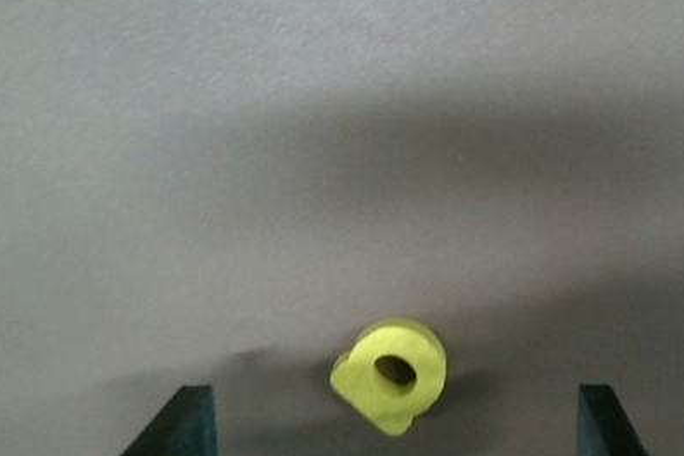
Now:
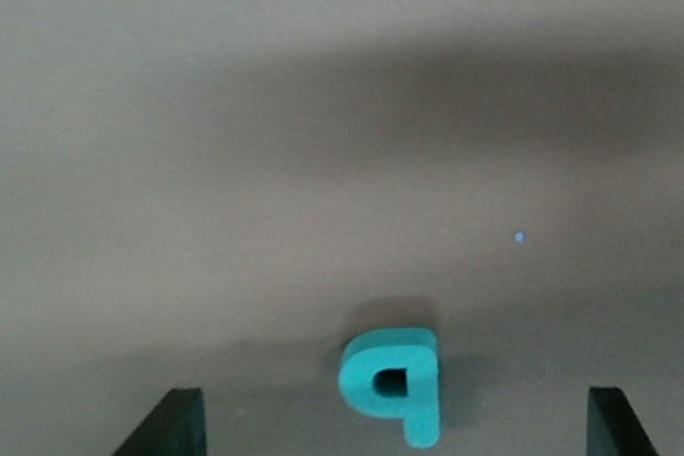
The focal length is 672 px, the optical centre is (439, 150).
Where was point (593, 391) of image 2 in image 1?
on the gripper
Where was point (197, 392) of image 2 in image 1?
on the gripper
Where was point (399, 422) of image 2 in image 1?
out of view
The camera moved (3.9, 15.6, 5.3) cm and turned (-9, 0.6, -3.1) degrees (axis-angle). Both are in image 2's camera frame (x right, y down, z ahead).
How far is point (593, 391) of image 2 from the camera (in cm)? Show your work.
Same point in image 1: it moves with the camera, so can't triangulate
Depth by eye ≈ 14.5 cm
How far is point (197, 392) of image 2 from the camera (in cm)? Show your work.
Same point in image 1: it moves with the camera, so can't triangulate
Depth by eye ≈ 14.9 cm
